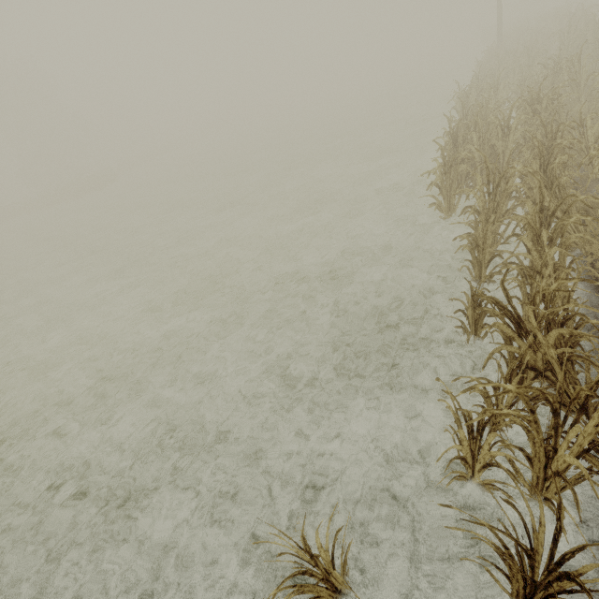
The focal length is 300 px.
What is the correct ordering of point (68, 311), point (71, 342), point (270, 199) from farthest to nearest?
point (270, 199) > point (68, 311) > point (71, 342)

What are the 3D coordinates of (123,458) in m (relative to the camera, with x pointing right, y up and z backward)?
(-2.82, -2.53, -4.78)

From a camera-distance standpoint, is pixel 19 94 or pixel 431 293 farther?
pixel 19 94

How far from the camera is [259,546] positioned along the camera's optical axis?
326 cm

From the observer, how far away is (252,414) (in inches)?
184

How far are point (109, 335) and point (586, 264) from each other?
10.4 m

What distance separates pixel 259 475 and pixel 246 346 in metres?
2.60

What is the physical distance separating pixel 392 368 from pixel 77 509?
502cm

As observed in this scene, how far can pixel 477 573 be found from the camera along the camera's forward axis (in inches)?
102

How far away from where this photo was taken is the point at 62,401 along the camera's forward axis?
255 inches

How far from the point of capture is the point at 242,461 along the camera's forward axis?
4102 millimetres

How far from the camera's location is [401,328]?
16.8ft

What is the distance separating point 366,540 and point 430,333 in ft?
9.77

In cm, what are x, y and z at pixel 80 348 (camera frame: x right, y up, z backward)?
(-593, -133, -813)

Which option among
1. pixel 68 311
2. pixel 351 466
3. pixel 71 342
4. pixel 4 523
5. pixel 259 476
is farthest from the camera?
pixel 68 311

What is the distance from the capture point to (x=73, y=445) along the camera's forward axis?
5.33 m

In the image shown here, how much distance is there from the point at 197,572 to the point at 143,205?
2497 centimetres

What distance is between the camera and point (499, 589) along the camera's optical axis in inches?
97.7

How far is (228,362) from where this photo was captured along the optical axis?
19.1ft

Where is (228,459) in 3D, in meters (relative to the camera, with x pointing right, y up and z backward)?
(-0.99, -2.24, -4.20)

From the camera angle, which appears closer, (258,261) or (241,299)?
(241,299)

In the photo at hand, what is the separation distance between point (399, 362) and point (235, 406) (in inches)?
107

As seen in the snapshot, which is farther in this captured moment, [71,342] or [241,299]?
[71,342]
